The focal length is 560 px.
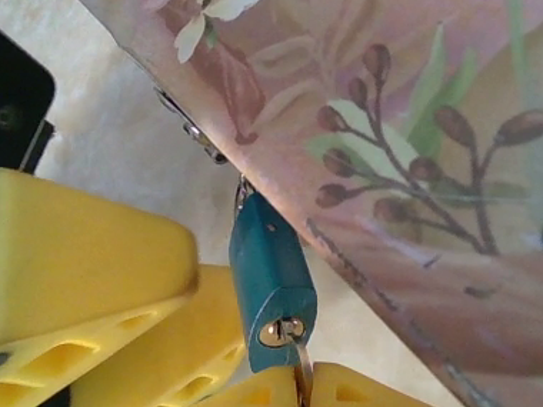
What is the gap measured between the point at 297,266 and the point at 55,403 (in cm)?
9.3

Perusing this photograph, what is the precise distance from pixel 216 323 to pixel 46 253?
2.13 inches

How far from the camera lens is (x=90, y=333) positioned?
0.331ft

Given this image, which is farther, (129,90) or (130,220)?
(129,90)

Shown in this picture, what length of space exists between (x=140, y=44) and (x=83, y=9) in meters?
0.31

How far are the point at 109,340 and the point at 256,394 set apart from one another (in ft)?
0.12

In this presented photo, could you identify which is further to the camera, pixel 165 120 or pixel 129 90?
pixel 129 90

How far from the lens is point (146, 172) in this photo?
25.7 cm

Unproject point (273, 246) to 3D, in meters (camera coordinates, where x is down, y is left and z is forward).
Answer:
(0.007, 0.000, 0.099)

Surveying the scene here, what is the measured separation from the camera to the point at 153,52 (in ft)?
0.34

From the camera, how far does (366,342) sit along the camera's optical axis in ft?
0.50

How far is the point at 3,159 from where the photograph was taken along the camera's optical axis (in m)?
0.18

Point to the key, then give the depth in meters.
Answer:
[303, 387], 0.084 meters

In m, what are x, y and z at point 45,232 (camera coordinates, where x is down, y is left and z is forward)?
(0.005, 0.040, 0.101)

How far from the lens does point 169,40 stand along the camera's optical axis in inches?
3.95

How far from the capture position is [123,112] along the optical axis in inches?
11.49

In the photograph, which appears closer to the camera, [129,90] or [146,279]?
[146,279]

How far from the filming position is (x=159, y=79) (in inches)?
3.99

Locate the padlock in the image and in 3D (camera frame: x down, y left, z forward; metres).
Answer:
(270,286), at (0.014, 0.000, 0.094)
